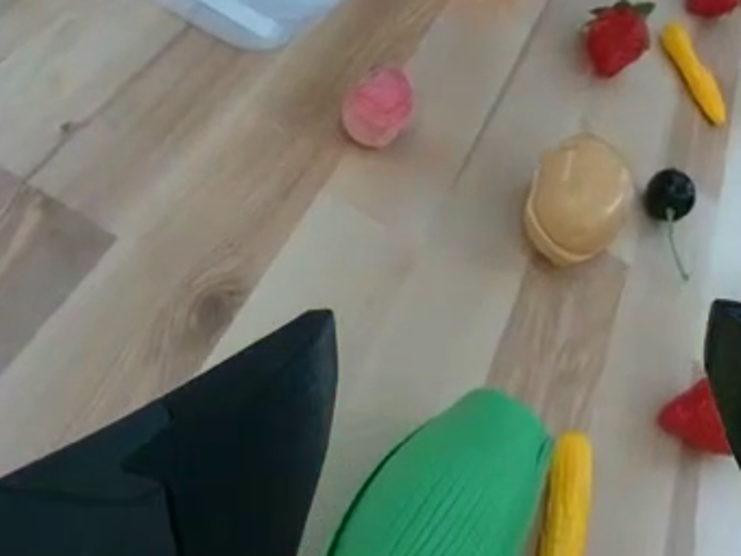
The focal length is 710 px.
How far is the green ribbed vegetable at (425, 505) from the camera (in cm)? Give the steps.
Actual size ≈ 4.6 cm
Opposite edges: (371, 478), (519, 552)
Size in pixels = √((519 - 371)² + (552 - 478)²) = 165 px
Distance = focal length × actual size / size in pixels = 710 × 4.6 / 165 = 19.8 cm
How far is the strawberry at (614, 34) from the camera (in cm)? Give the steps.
Actual size ≈ 4.3 cm
Opposite edges: (589, 60), (646, 3)
Size in pixels = √((646 - 589)² + (60 - 3)²) = 81 px
Distance = focal length × actual size / size in pixels = 710 × 4.3 / 81 = 37.7 cm
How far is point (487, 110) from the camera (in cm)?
32.7
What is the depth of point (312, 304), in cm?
24.2
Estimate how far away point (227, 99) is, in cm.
26.3
